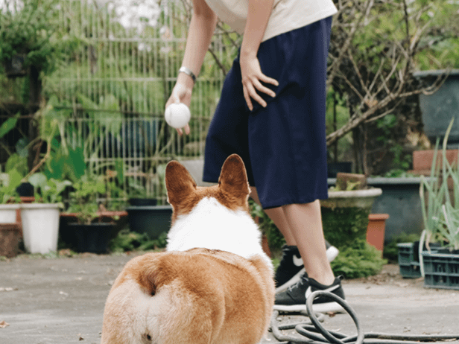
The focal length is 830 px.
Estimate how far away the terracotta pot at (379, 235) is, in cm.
696.5
